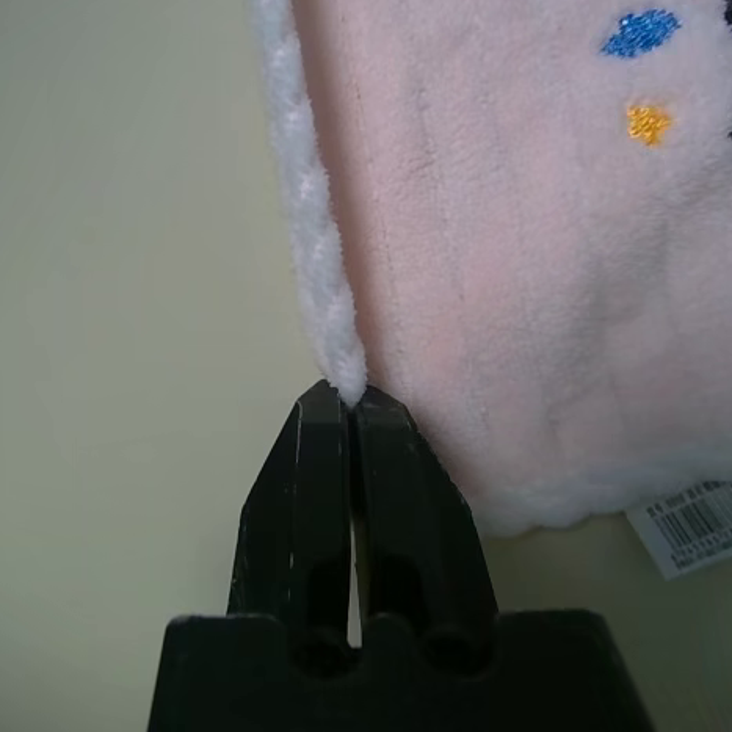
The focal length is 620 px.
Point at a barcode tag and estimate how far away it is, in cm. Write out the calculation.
Location: (707, 524)
Edge pixels: (697, 484), (724, 558)
Apparent size = √((724 - 697)² + (558 - 484)²) = 79 px
Physical size ≈ 1.5 cm
Depth = focal length · physical size / apparent size = 620 · 1.5 / 79 = 11.8 cm
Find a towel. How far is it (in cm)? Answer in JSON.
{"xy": [541, 231], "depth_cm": 11.9}
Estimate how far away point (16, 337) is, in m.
0.14
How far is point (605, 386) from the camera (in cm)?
11.9
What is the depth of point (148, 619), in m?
0.14
